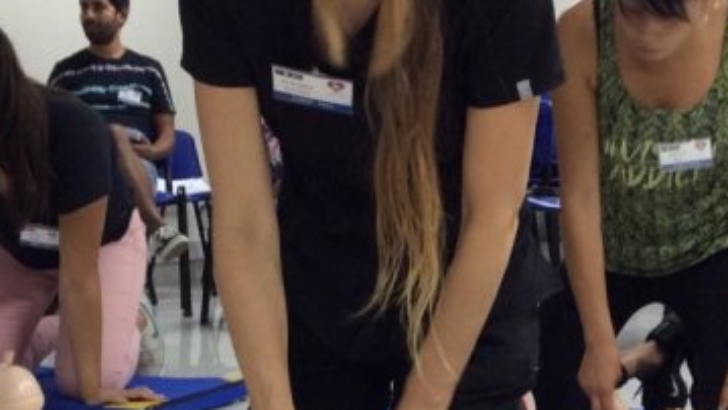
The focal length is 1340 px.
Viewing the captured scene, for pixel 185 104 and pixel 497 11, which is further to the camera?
pixel 185 104

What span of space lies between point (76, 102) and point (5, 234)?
17.3 inches

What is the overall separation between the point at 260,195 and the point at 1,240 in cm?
190

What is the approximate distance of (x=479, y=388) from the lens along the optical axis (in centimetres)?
162

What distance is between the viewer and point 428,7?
56.4 inches

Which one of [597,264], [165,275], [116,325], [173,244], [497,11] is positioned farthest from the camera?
[165,275]

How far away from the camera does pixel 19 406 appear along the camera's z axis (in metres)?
2.93

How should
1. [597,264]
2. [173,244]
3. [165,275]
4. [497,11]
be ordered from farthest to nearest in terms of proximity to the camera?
[165,275]
[173,244]
[597,264]
[497,11]

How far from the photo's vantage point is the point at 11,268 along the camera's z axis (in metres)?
3.27

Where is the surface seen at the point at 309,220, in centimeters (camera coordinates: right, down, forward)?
(-7, 2, 167)

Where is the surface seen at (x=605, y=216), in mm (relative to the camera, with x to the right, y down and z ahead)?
(460, 22, 2571)

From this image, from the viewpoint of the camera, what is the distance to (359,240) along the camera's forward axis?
1.64 meters

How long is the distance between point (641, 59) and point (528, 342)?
0.90 meters

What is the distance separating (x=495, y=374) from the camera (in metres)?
1.63

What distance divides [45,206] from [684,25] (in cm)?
146

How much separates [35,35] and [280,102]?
4.93m

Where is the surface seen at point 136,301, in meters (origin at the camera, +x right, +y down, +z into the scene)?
(-0.56, 0.24, 3.30)

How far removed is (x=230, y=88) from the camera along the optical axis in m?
1.50

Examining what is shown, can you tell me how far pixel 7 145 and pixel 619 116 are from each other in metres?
1.25

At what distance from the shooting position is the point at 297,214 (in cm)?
169

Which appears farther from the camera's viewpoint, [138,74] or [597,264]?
[138,74]

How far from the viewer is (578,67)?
2406 millimetres
